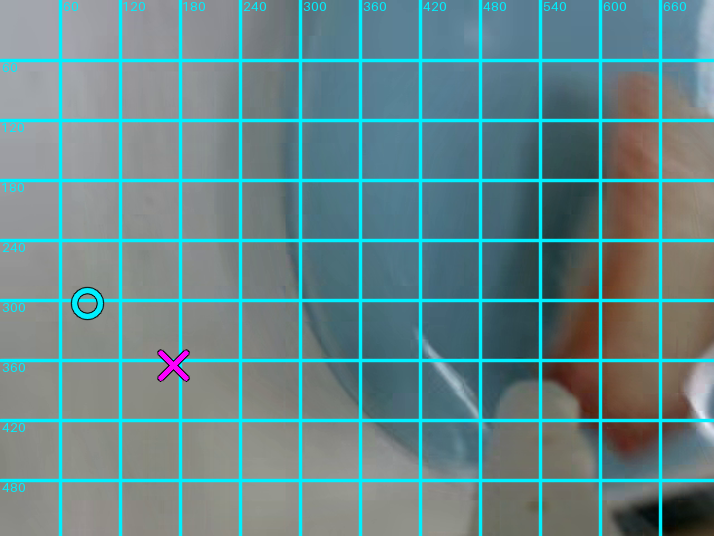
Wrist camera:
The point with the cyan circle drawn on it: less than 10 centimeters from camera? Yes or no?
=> no
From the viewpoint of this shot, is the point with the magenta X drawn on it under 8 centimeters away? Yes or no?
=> no
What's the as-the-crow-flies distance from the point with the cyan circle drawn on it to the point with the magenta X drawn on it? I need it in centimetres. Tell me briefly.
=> Looks like 2.5 centimeters.
